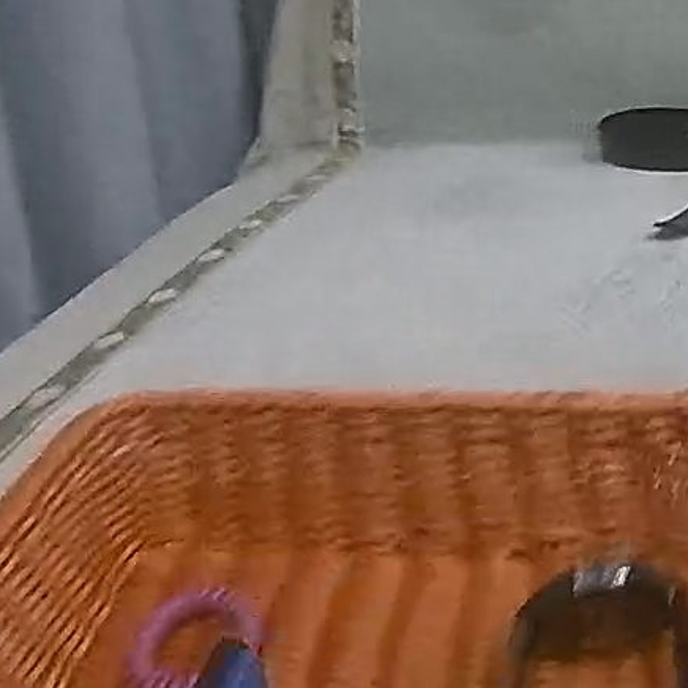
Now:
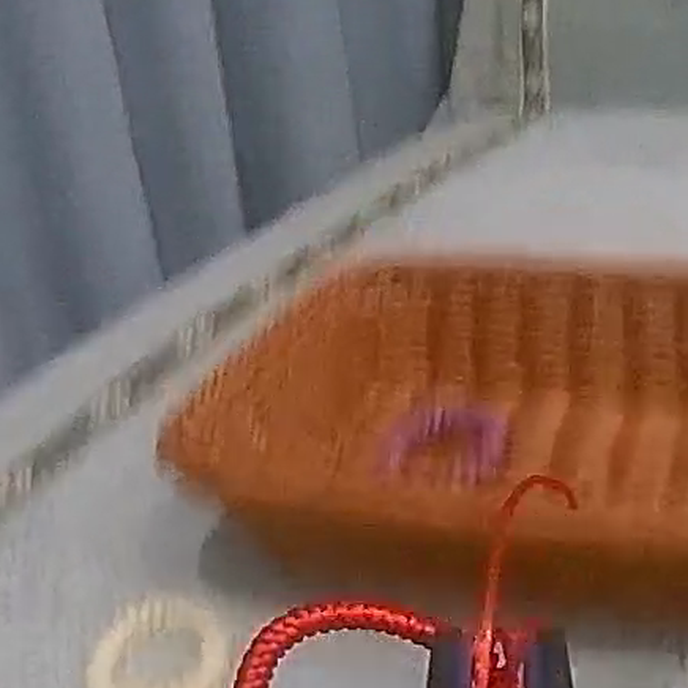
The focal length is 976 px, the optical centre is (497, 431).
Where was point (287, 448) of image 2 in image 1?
[34, 647]
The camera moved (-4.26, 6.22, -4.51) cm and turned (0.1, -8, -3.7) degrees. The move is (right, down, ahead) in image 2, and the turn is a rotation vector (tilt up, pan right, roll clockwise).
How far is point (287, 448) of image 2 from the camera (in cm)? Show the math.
Match in image 1: (34, 647)
Lens distortion: too large to triangulate
Estimated depth: about 38.4 cm
